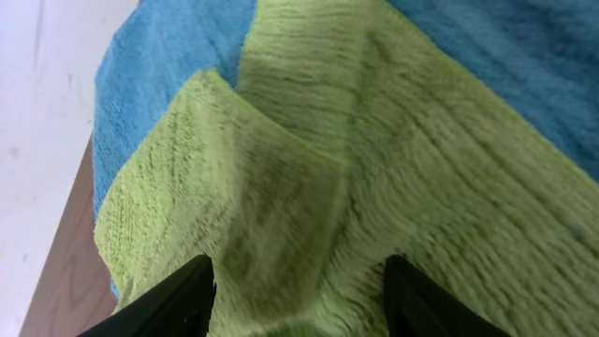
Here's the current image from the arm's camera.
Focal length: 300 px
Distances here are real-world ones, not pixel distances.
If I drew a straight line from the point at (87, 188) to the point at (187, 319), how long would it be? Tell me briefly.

Roughly 10.7in in a straight line.

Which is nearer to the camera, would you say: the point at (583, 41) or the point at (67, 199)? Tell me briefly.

Going with the point at (583, 41).

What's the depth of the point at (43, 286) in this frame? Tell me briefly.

It's 14.4in away.

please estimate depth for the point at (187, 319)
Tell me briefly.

3.0in.

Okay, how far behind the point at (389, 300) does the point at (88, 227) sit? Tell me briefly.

My estimate is 7.5in.

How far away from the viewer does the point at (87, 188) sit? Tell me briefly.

It's 11.3in away.

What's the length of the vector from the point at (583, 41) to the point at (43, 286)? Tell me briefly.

It's about 20.0in.

